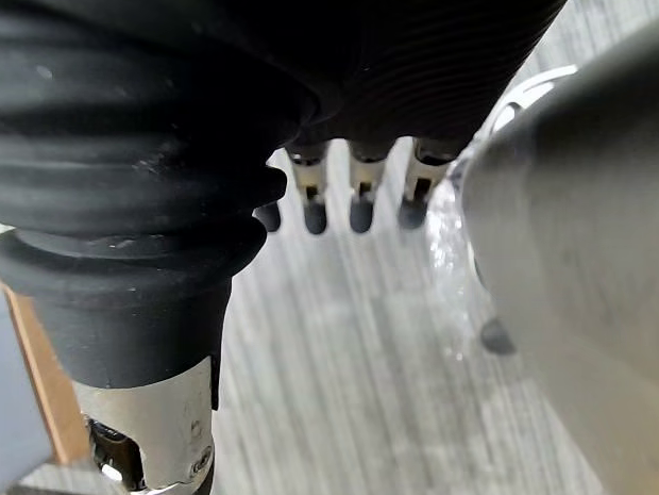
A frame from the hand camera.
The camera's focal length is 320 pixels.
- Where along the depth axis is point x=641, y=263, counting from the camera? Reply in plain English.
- The camera is separated from point x=641, y=263 by 12.8 centimetres.
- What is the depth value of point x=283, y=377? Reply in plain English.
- The range from the camera to point x=283, y=377 is 76.0 centimetres.
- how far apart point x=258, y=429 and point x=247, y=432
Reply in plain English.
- A string stretched from point x=258, y=429 to point x=247, y=432 would measure 4.1 centimetres.
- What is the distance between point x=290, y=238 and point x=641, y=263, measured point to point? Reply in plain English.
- The vector from point x=290, y=238 to point x=641, y=263 has a length of 61.4 centimetres.
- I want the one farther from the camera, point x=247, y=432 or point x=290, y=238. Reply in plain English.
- For point x=247, y=432 versus point x=290, y=238, the deeper object is point x=247, y=432.
